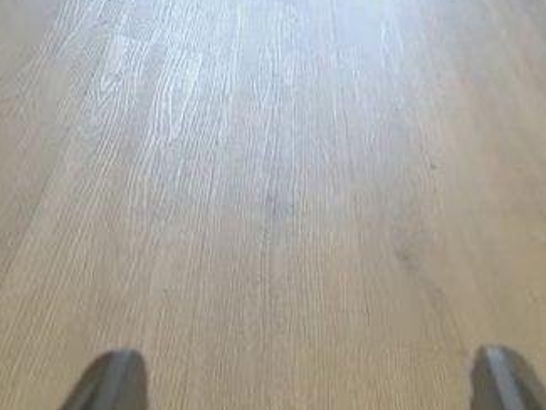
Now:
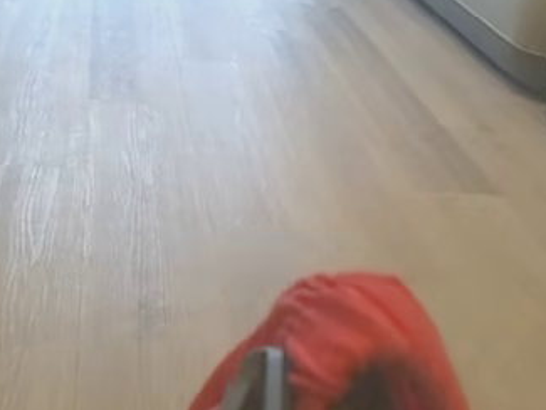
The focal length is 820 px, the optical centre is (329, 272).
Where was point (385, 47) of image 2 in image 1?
out of view
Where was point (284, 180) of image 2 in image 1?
[422, 100]
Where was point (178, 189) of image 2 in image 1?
[317, 91]
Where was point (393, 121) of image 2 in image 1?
[540, 60]
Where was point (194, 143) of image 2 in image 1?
[336, 49]
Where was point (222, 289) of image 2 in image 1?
[350, 195]
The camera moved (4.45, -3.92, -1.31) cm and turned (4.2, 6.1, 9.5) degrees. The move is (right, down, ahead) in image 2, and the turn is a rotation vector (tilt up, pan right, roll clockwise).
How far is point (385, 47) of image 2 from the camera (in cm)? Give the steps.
Same point in image 1: out of view, so can't triangulate
Estimated depth ~ 219.4 cm
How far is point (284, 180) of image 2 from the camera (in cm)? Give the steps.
Same point in image 1: (422, 100)
Lens distortion: small
With the camera's turn undone = (422, 100) rotated by (-4.2, -6.1, -9.5) degrees = (310, 157)
Parallax in x = 310 - 284 = 26 px
Pixels from centre = 310 - 329 = -19 px
Depth = (focal length * move right - pixels from centre * move ahead) / parallax = (820 * 4.45 - (-19) * (-1.31)) / 26 = (3649 - 24.89) / 26 = 3624.11 / 26 = 139.4 cm
